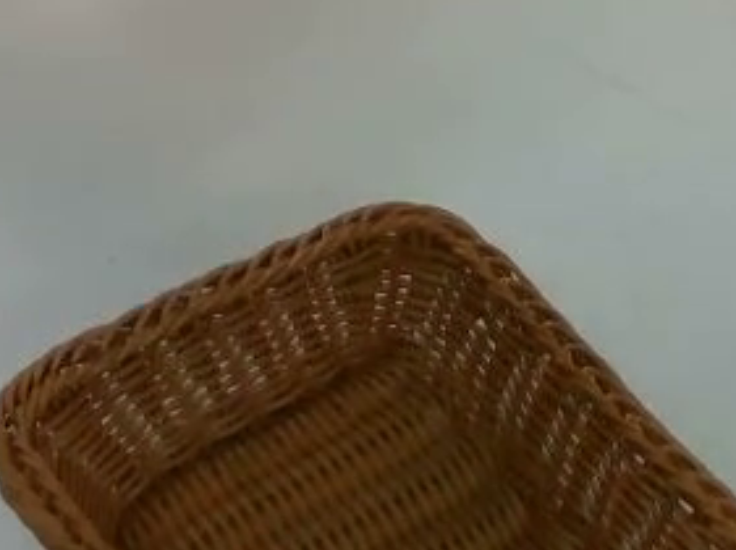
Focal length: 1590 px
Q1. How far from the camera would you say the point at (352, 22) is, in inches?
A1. Maybe 30.4 in.

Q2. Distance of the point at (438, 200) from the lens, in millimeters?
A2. The camera is 691 mm from the point at (438, 200).

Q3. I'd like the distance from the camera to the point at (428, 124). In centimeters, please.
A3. Estimated at 72.5 cm.

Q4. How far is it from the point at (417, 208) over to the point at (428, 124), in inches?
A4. I'd say 5.4 in.

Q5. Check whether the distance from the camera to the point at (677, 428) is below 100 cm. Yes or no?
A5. yes

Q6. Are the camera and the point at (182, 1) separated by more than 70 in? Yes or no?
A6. no

